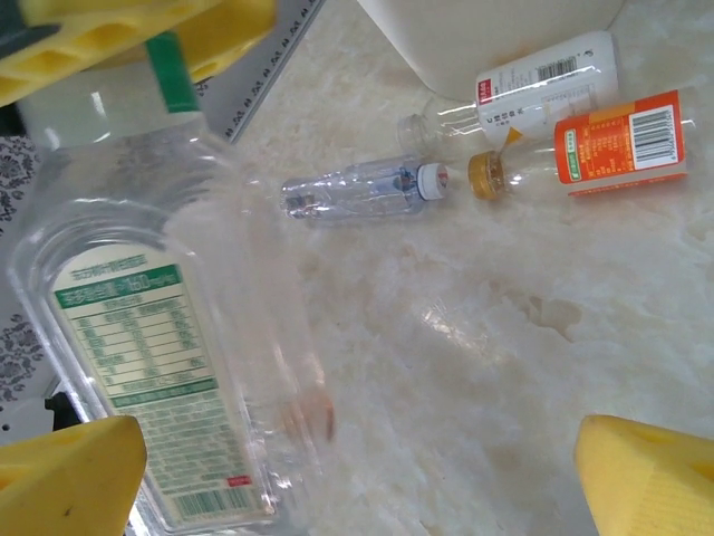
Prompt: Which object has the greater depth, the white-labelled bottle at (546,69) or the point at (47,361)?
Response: the point at (47,361)

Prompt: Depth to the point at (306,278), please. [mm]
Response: 491 mm

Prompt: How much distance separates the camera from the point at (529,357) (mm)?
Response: 337 mm

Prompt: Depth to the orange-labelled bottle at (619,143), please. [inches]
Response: 11.6 in

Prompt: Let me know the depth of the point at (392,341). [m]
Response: 0.407 m

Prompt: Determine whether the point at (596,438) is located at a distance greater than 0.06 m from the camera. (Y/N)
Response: Y

